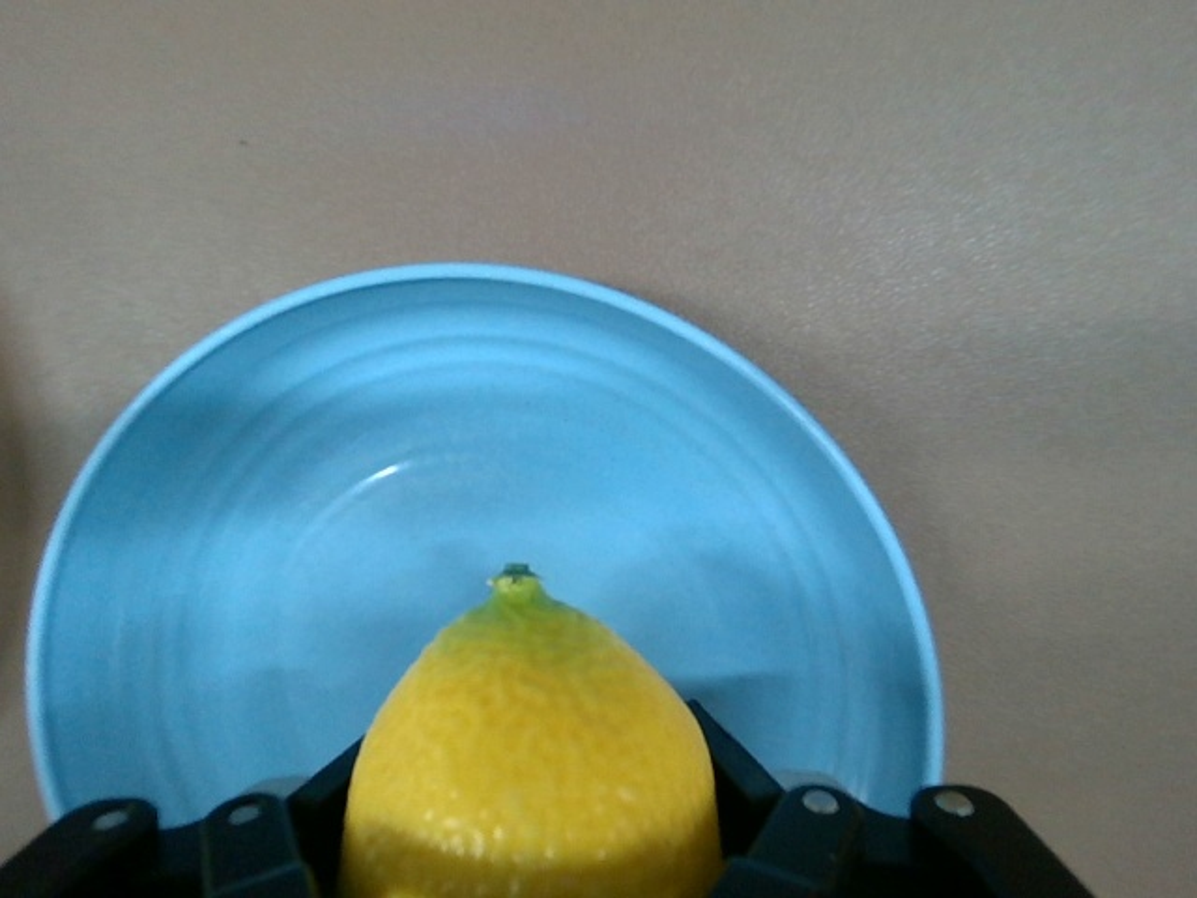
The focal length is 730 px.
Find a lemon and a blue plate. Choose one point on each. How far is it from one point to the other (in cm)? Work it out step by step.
Lemon: pixel (528, 751), depth ≈ 10.1 cm
Blue plate: pixel (376, 431), depth ≈ 16.8 cm
Gap in the image plane ≈ 6.3 cm
Depth gap = 16.8 − 10.1 = 6.7 cm
Total distance = √(gap in the image plane² + depth gap²) = √(6.3² + 6.7²) = 9.2 cm
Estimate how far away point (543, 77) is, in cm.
16.3
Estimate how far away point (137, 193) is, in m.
0.174
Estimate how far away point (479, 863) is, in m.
0.094
